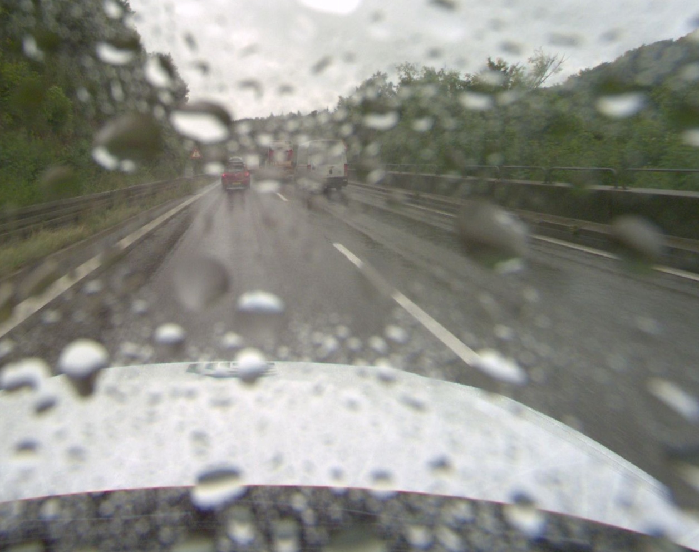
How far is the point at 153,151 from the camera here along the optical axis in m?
45.0

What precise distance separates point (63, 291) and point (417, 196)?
55.7ft

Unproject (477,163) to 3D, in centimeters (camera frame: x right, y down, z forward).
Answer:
(498, -460, 2336)

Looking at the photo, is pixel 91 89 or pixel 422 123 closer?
pixel 422 123

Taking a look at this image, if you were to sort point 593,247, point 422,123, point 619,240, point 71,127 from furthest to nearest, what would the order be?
1. point 422,123
2. point 71,127
3. point 619,240
4. point 593,247

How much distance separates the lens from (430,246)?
33.5ft

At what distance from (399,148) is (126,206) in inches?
982

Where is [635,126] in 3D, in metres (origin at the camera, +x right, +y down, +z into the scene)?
(9.35, -5.15, 20.25)

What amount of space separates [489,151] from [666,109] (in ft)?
18.9

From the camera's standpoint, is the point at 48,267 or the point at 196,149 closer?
the point at 48,267

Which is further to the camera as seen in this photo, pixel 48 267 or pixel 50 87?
pixel 50 87

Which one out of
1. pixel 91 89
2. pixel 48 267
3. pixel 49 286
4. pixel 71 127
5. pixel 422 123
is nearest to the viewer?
pixel 49 286

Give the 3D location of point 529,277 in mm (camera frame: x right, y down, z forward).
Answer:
(2123, -50, 7587)

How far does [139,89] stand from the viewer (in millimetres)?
53342

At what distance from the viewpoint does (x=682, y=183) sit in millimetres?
12794

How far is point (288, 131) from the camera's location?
49.4 metres

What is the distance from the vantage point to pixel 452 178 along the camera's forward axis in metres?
19.8

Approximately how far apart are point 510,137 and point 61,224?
19045 mm

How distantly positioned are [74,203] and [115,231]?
1126mm

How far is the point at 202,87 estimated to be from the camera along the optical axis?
147ft

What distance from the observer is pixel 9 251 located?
6787mm

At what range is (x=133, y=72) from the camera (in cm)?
4910

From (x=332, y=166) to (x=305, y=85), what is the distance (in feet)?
85.9
